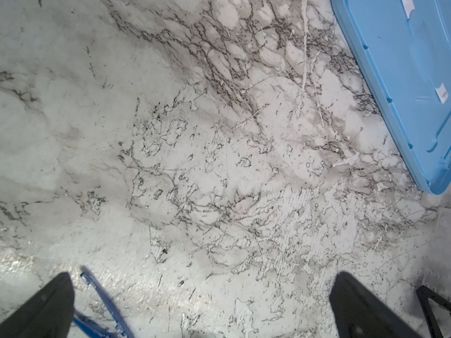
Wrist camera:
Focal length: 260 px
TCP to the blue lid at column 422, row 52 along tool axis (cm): 31
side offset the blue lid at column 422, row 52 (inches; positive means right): +12
